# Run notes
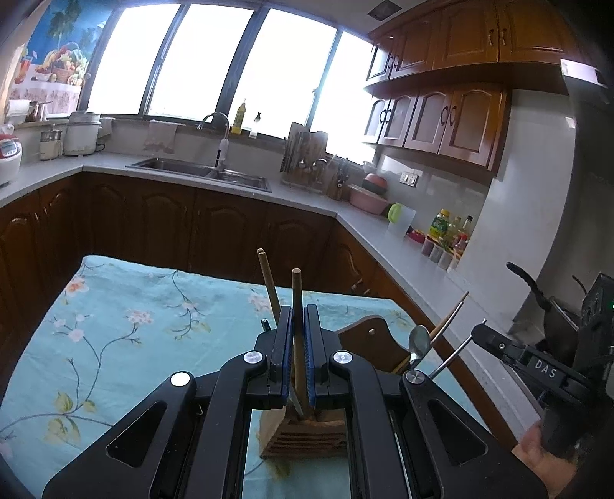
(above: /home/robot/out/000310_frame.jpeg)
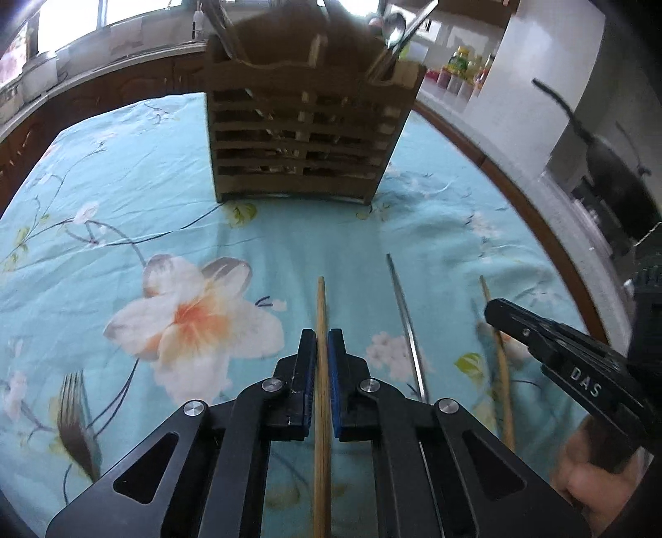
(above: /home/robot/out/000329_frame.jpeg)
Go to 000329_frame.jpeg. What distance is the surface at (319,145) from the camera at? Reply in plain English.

The scene depth at the surface at (319,145) is 17.4 cm.

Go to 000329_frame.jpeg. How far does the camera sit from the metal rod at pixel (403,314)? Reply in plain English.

In camera coordinates, the metal rod at pixel (403,314) has a depth of 16.8 cm.

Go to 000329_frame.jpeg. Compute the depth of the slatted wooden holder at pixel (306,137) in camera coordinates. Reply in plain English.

The slatted wooden holder at pixel (306,137) has a depth from the camera of 16.6 cm.

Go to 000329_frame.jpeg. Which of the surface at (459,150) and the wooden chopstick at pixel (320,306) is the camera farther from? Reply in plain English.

Of the surface at (459,150) and the wooden chopstick at pixel (320,306), the one sitting further away is the surface at (459,150).

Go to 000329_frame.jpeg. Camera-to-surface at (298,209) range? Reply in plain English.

The surface at (298,209) appears at a camera distance of 20.8 cm.

